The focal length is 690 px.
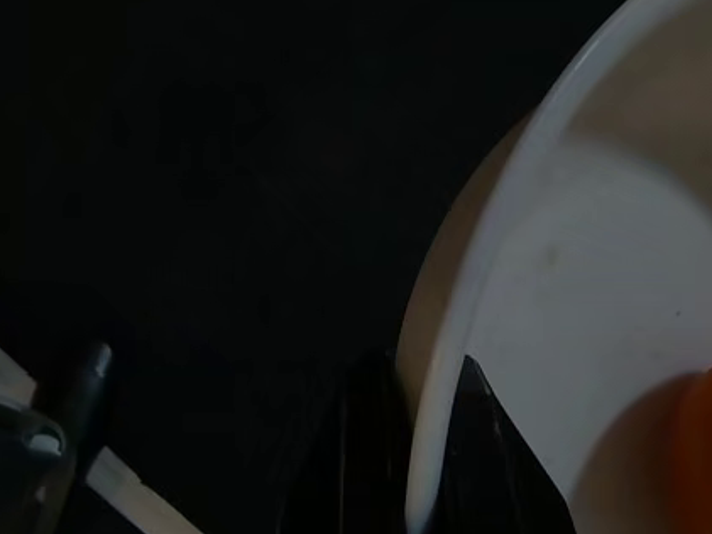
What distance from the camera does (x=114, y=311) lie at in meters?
0.62

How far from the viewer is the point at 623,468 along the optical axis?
0.447ft

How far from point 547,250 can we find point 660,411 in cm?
4.7

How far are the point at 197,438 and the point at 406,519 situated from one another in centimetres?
60.0

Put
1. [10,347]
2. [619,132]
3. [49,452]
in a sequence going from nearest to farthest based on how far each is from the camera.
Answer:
1. [619,132]
2. [49,452]
3. [10,347]

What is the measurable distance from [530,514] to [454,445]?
0.034 feet

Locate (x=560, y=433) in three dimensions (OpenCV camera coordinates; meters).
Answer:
(0.038, 0.031, 0.128)

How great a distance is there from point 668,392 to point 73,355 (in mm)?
564

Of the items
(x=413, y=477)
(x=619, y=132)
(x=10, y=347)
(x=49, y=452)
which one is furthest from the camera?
(x=10, y=347)

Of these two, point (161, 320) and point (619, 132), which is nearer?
point (619, 132)

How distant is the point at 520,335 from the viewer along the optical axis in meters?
0.12

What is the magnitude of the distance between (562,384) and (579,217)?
0.102ft

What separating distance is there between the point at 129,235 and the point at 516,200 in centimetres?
60.3

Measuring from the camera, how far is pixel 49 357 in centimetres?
60.5

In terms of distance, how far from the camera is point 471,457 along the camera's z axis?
74 millimetres

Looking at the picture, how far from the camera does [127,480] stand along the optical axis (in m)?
0.62

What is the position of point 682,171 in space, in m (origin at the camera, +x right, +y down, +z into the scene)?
(0.062, -0.018, 0.130)

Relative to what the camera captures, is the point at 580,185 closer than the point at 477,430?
No

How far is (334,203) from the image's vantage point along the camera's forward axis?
2.236 feet

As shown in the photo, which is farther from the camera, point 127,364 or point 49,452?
point 127,364

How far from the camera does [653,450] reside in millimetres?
139

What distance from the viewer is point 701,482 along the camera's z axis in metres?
0.13

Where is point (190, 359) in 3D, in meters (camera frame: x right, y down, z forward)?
(-0.156, 0.086, 0.638)
